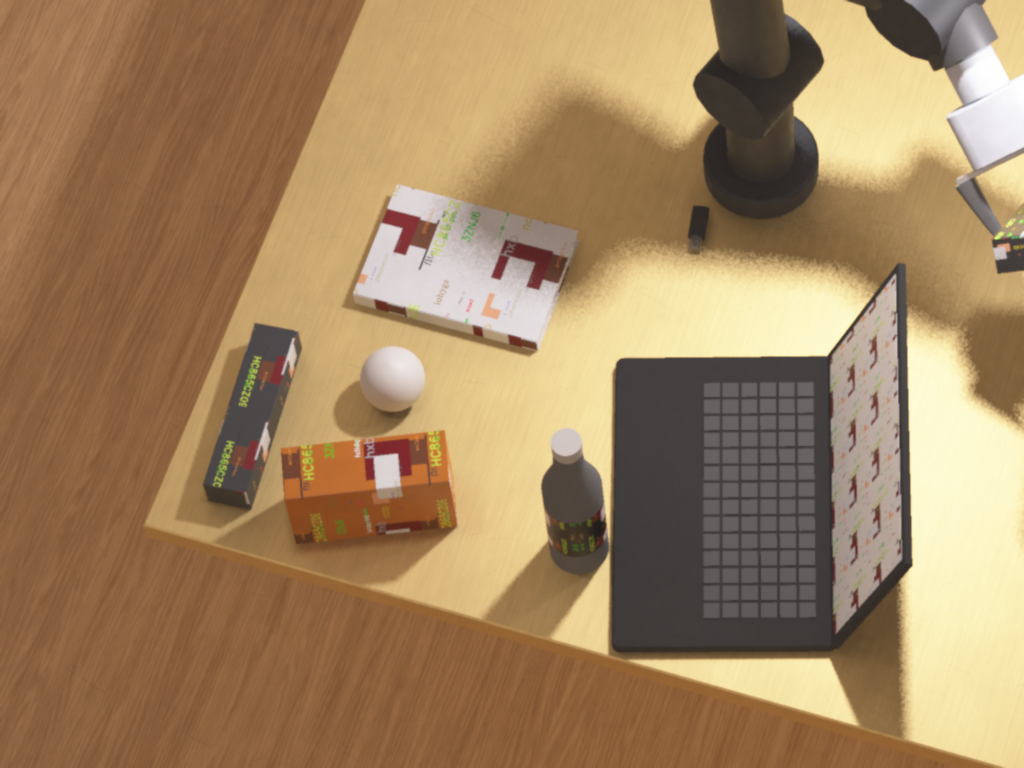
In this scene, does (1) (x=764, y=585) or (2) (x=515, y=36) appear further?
(2) (x=515, y=36)

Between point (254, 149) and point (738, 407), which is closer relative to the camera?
point (738, 407)

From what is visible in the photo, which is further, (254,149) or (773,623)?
(254,149)

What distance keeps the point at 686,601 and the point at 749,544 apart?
0.288 ft

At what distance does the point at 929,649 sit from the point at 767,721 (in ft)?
2.613

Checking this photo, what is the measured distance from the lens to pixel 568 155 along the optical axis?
13.975ft

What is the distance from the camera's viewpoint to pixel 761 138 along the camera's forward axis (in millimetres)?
4108

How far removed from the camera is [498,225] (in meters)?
4.201

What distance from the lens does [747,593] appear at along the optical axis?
13.092 feet

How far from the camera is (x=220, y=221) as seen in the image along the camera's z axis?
5.115 metres

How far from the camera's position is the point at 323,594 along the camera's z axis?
15.937 feet

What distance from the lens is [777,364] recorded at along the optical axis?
4110 mm

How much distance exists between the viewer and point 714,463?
4.061m

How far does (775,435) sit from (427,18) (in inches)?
25.15

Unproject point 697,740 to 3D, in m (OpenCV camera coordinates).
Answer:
(0.218, 0.419, 4.734)

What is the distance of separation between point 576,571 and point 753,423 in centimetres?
24.0

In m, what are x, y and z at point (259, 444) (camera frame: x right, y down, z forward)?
(-0.256, 0.061, 4.078)
